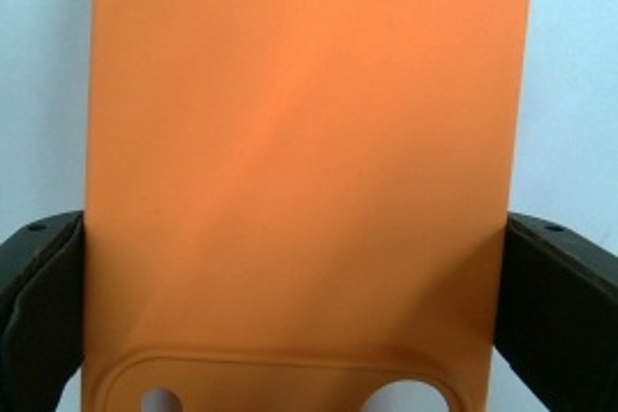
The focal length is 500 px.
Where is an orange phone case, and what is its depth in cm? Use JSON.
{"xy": [306, 89], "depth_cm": 8.0}
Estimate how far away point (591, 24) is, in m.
0.120
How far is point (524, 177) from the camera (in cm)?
12.2
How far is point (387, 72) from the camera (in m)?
0.080
